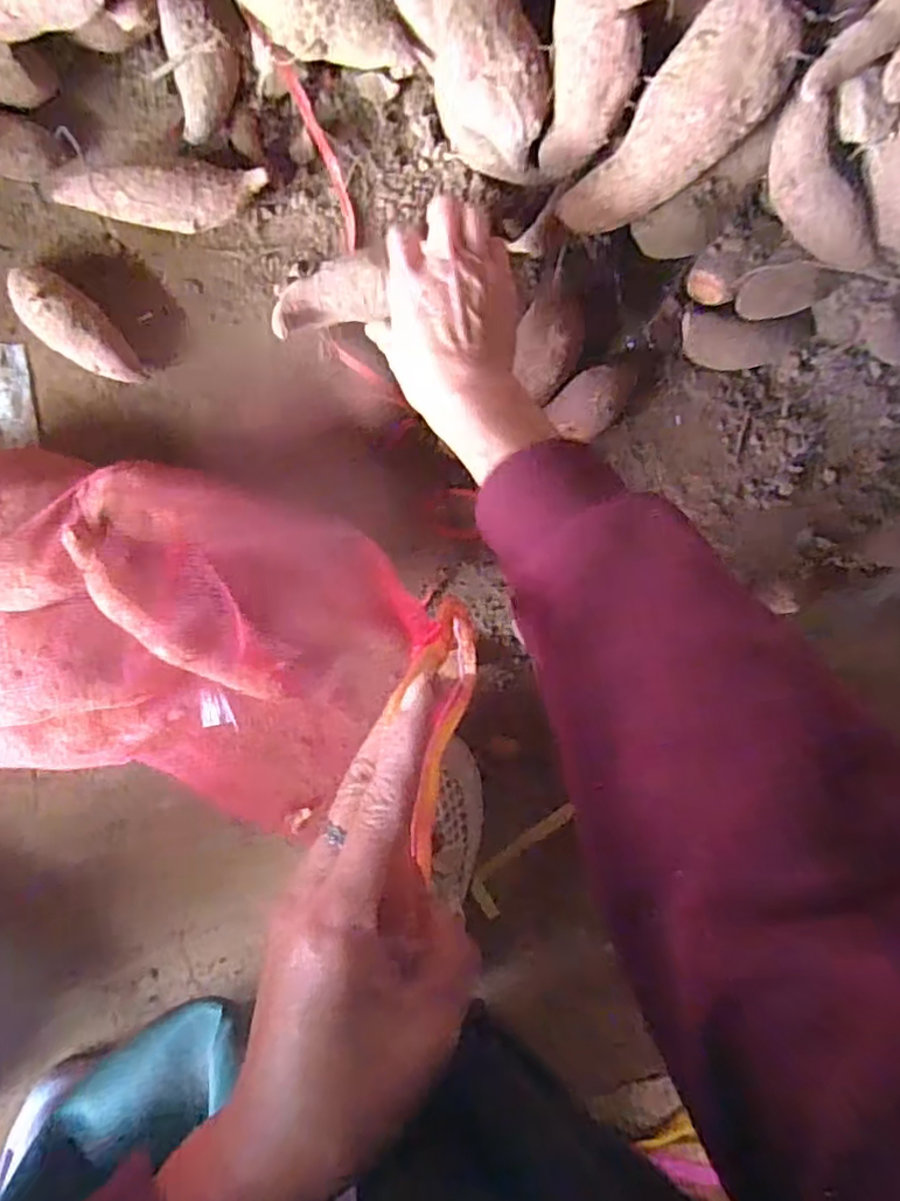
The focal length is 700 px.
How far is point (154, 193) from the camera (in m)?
0.419
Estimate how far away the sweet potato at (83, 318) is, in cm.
44.1
